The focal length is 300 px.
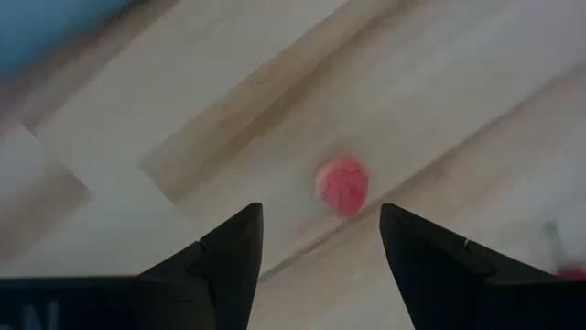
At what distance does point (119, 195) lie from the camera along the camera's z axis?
154 mm

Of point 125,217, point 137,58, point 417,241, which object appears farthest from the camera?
point 125,217

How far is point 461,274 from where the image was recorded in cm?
6.2

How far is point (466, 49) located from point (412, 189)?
7.7cm

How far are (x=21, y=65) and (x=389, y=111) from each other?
0.172 meters

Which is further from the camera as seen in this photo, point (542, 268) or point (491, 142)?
point (542, 268)

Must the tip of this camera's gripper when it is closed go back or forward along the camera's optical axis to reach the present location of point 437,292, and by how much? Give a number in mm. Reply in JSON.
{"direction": "back", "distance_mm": 38}

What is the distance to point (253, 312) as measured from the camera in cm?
18.0

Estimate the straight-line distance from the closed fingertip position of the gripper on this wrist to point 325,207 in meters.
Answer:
0.056

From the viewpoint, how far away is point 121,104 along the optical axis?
0.466 ft

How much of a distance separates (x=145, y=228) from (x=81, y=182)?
0.039 m

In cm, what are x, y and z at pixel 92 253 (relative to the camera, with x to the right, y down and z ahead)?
(-11.2, 4.7, 16.1)

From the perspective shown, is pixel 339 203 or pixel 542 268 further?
pixel 542 268

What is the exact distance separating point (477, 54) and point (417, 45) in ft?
0.108

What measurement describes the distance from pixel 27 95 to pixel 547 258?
30.4 centimetres

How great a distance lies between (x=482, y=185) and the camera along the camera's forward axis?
0.170 metres

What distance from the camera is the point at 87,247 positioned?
0.160 metres

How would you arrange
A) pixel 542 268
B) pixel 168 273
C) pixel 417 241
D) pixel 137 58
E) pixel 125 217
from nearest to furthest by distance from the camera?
pixel 168 273, pixel 417 241, pixel 137 58, pixel 125 217, pixel 542 268

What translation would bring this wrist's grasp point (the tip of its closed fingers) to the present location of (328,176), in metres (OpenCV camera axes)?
(0.008, -0.014, 0.048)

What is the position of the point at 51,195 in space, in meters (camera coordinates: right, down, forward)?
(-0.125, 0.014, 0.151)

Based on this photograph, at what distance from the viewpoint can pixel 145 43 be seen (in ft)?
0.446

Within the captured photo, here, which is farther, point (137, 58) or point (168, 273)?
point (137, 58)

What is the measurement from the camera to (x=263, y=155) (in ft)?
0.507

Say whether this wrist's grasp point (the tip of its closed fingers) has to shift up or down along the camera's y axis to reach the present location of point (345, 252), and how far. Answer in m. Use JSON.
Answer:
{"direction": "down", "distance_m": 0.031}

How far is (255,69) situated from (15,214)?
14.5 cm

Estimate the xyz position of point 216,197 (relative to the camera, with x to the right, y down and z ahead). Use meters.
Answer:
(-0.042, 0.016, 0.159)

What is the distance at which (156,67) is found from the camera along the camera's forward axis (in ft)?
0.456
